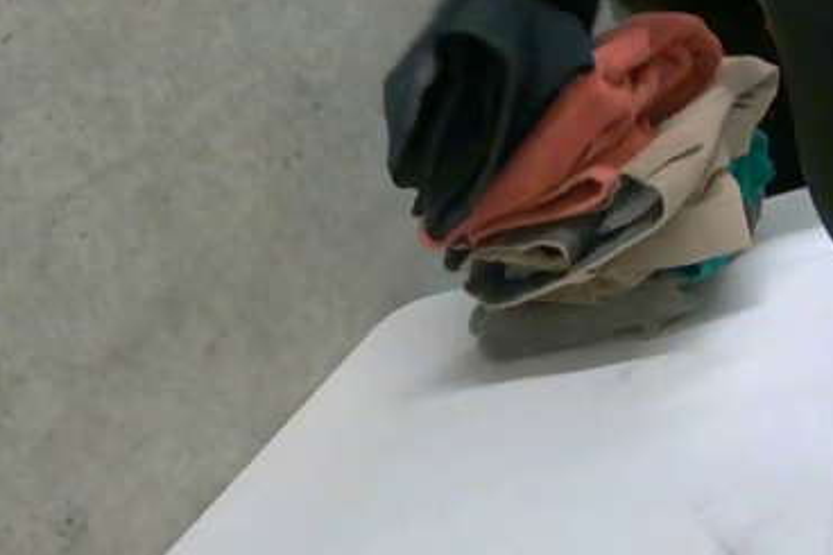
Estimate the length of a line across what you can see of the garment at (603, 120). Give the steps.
Real size: about 20.1 cm
Endpoints: (509, 230), (691, 19)
Size in pixels = sqrt((691 - 509)^2 + (230 - 19)^2) = 279 px
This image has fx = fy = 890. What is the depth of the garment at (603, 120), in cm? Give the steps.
Distance = focal length * real size / size in pixels = 890 * 20.1 / 279 = 64.1 cm
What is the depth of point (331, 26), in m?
1.11
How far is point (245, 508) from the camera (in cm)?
74.0
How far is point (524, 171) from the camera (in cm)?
58.8
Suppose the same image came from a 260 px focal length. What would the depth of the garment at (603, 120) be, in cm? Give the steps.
Distance = focal length * real size / size in pixels = 260 * 20.1 / 279 = 18.7 cm
